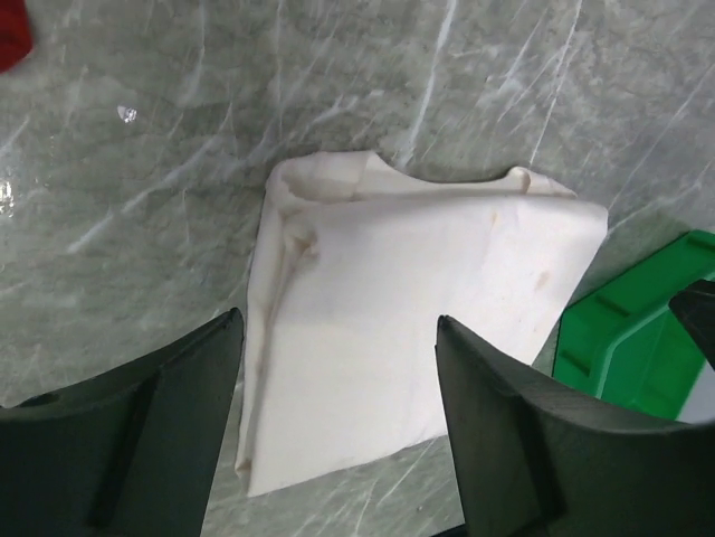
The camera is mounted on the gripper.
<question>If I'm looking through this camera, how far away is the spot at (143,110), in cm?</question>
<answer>About 18 cm</answer>
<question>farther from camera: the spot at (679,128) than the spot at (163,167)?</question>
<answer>Yes</answer>
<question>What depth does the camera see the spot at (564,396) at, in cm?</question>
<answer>About 8 cm</answer>
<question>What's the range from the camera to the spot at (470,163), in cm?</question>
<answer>About 28 cm</answer>
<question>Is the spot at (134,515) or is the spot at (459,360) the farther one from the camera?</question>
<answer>The spot at (459,360)</answer>
